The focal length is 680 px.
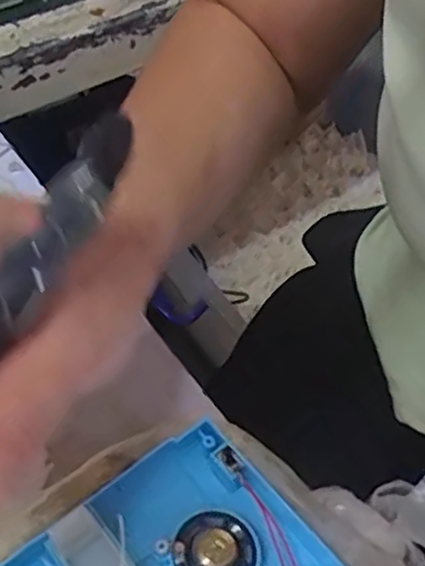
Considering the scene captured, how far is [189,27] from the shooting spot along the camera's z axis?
0.352 meters

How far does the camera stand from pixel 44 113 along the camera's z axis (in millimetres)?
505

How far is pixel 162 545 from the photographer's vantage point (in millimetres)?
231

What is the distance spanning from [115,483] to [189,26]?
0.234 meters

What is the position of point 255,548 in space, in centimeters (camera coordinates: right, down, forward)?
(1.5, 9.2, 23.5)

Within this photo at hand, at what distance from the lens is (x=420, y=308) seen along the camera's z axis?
0.369m

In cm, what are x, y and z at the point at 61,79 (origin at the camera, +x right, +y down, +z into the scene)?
(-11.2, -15.0, 49.6)

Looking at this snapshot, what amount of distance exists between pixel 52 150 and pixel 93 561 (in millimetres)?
370

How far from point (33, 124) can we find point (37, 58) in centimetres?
5.1

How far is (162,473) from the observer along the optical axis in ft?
0.808

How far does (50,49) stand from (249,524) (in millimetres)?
370

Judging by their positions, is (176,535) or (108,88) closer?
(176,535)

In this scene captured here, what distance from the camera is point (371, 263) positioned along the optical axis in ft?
1.391

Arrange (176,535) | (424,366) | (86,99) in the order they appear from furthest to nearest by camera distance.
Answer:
(86,99)
(424,366)
(176,535)

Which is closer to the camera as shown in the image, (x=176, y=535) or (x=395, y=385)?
(x=176, y=535)

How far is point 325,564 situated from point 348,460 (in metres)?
0.207

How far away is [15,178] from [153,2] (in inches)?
7.78

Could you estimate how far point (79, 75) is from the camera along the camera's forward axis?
503mm

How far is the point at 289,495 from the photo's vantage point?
247mm

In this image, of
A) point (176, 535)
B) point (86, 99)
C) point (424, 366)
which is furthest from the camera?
point (86, 99)

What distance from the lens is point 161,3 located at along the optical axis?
514mm

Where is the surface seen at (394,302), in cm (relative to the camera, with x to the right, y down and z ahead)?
(10.2, 1.1, 38.9)
